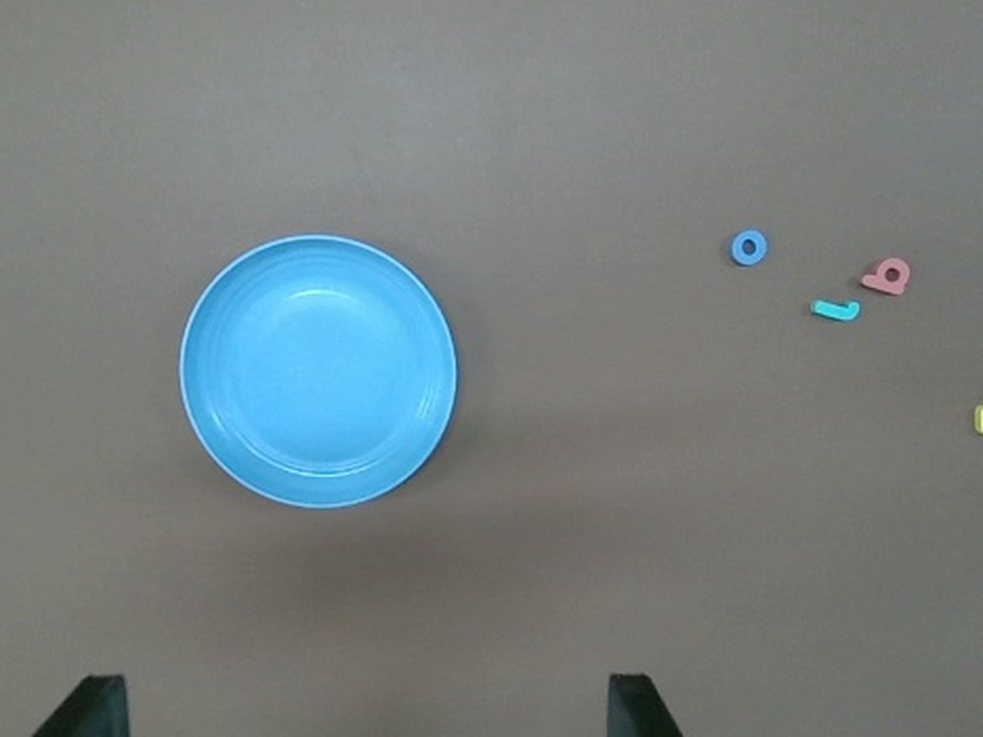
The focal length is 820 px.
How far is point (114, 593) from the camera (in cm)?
63.4
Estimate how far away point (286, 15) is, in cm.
56.2
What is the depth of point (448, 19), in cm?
56.4
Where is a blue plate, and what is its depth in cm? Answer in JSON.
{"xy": [320, 364], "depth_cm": 59.8}
